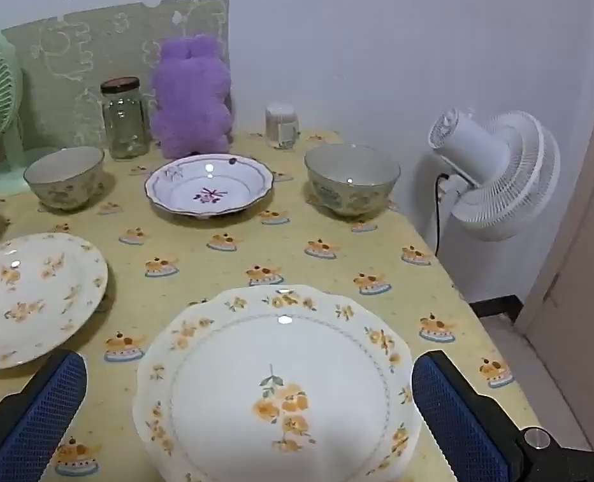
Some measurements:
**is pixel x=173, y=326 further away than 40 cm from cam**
no

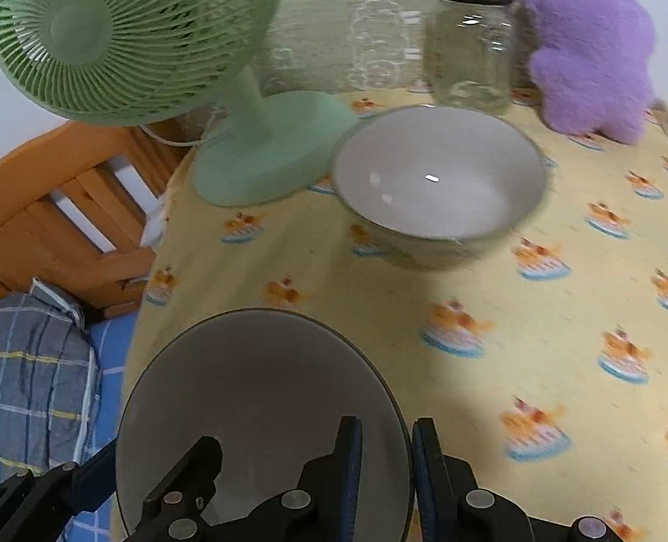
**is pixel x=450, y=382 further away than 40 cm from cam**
no

